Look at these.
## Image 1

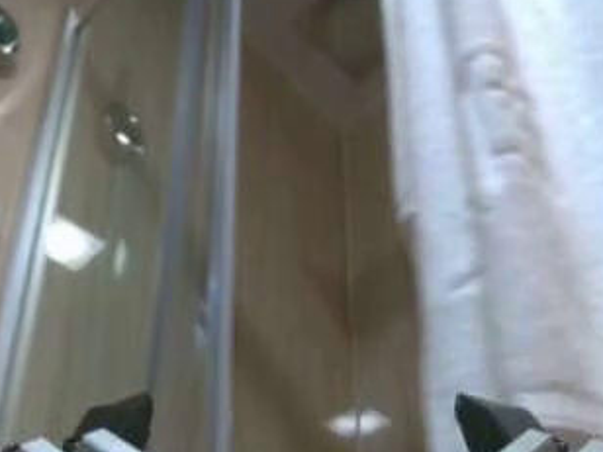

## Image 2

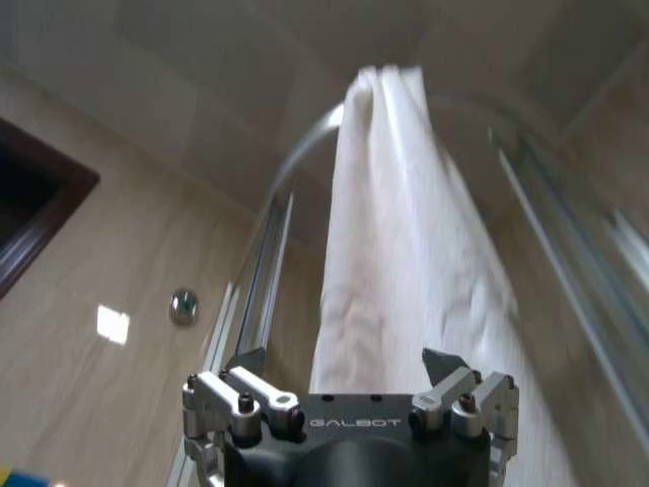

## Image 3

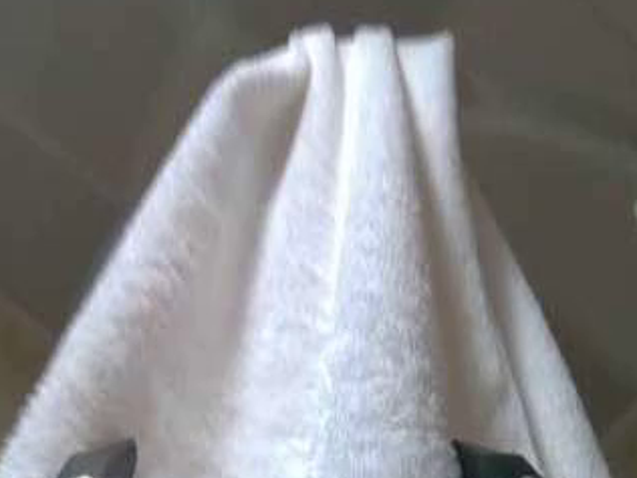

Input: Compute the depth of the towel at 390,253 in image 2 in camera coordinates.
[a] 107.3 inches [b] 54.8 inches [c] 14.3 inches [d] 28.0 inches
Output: [c]
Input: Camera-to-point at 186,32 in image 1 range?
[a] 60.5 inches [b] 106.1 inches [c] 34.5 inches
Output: [c]
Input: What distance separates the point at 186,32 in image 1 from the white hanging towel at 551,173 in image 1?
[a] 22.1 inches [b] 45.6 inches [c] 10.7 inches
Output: [a]
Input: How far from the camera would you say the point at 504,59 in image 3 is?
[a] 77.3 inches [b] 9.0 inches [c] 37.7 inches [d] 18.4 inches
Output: [c]
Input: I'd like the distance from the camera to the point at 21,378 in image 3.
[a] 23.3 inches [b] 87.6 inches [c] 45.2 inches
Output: [c]
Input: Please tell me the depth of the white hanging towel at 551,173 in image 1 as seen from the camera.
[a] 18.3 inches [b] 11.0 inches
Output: [a]
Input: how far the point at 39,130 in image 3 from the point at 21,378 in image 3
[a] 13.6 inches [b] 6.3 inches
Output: [a]
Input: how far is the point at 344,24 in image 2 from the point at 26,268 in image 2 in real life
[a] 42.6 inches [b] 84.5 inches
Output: [a]
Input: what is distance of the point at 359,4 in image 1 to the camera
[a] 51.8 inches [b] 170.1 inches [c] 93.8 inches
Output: [a]
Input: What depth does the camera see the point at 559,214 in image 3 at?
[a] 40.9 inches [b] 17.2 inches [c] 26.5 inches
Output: [a]
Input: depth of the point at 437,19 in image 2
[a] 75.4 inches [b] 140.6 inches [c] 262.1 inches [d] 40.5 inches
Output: [d]
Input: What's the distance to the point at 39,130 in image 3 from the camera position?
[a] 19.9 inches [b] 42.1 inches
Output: [b]
